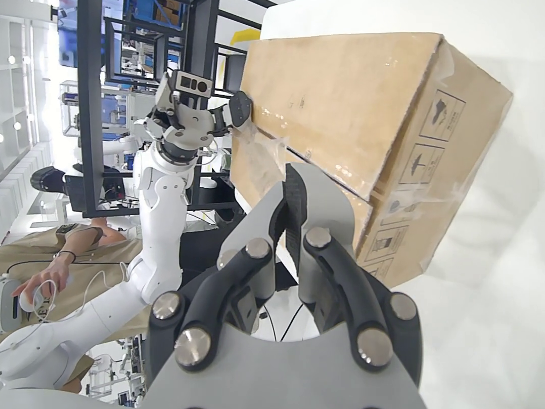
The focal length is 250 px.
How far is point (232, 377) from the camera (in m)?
0.06
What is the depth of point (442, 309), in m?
0.30
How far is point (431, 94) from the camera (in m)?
0.17
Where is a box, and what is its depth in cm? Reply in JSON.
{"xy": [400, 118], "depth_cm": 17.5}
